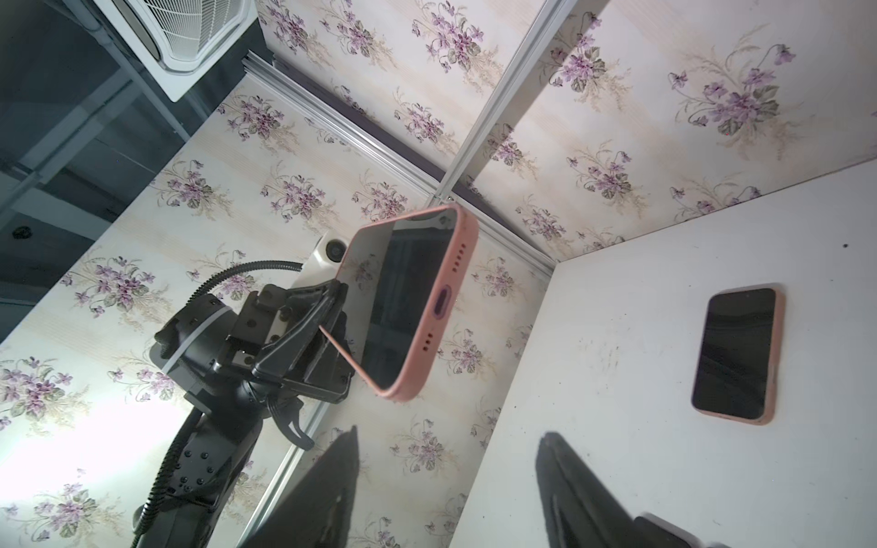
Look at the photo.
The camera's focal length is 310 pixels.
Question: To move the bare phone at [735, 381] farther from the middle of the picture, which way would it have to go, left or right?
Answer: right

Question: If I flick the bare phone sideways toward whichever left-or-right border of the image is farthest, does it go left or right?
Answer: left

